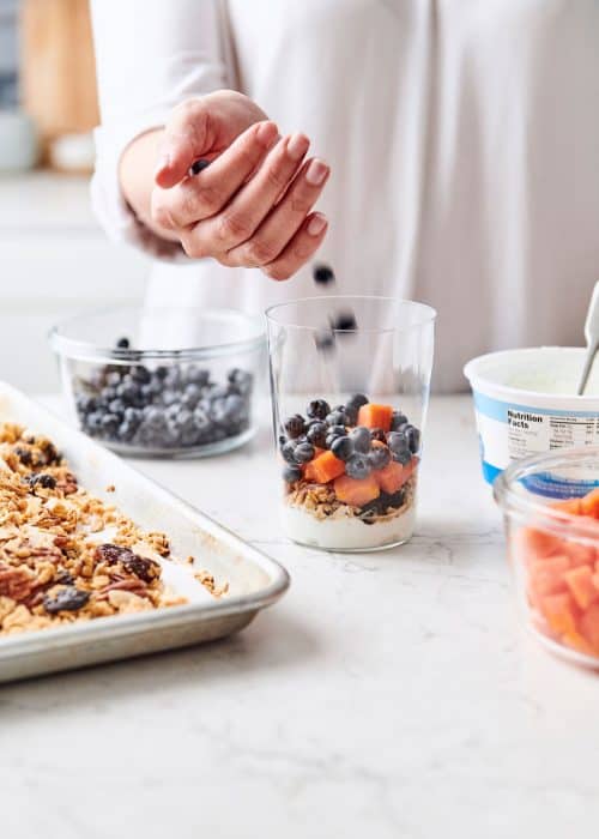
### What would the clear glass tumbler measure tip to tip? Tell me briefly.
That's around 12.0 cm.

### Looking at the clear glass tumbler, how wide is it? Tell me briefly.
7.2 cm or so.

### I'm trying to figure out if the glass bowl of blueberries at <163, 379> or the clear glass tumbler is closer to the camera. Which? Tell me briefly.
The clear glass tumbler is nearer the lens.

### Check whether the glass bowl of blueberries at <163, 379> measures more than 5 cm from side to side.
Yes

